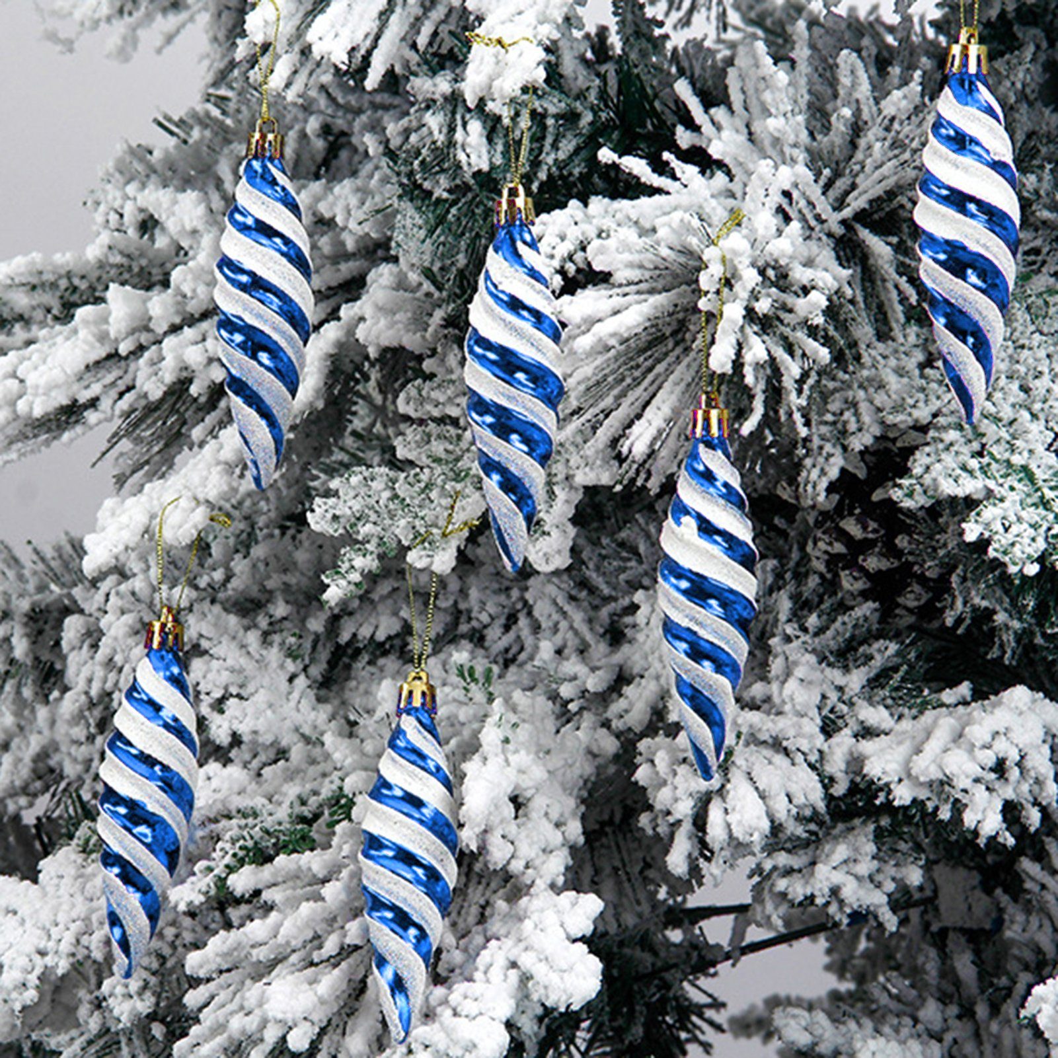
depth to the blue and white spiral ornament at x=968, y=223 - 0.695 m
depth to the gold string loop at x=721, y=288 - 0.707 m
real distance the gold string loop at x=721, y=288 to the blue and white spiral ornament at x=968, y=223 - 0.084 m
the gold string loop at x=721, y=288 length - 0.065 m
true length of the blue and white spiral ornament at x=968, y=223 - 0.129 m
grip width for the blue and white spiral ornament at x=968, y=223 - 0.034 m
